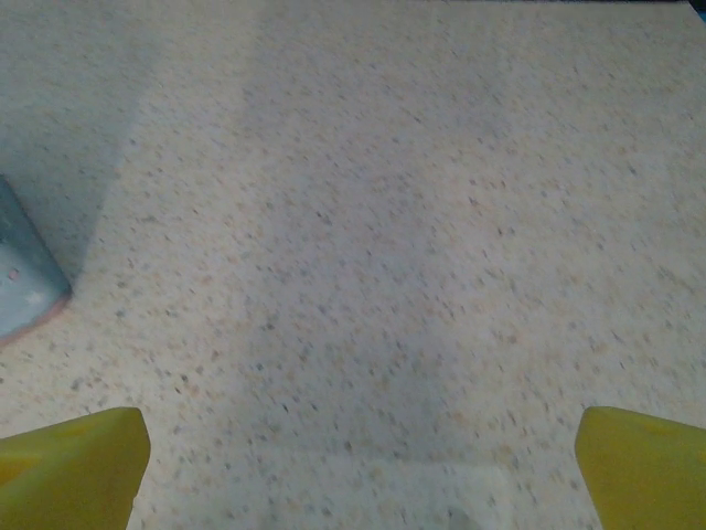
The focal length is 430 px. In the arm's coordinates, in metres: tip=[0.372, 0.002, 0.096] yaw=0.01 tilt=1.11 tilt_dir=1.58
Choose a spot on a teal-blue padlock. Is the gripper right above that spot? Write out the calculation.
Teal-blue padlock: pixel (35, 289)
Going straight down, the gripper lands at: (361, 500)
Gap right in the picture ≈ -0.146 m
Gap up in the picture ≈ 0.082 m
Picture right, in the arm's axes = (cos(yaw), sin(yaw)) = (cos(0.01), sin(0.01)) = (1.000, 0.010)
Picture up, in the arm's axes = (-sin(yaw), cos(yaw)) = (-0.010, 1.000)
Move = gap right · picture right + gap up · picture up = -0.146 · (1.000, 0.010) + 0.082 · (-0.010, 1.000) = (-0.147, 0.081) m
New position = tip + move = (0.372, 0.002) + (-0.147, 0.081) = (0.225, 0.083) m
Length of the move = √((-0.147)² + 0.081²) = 0.168 m
Lined up (within 0.02 m)? 0.168 ≥ 0.02, so no
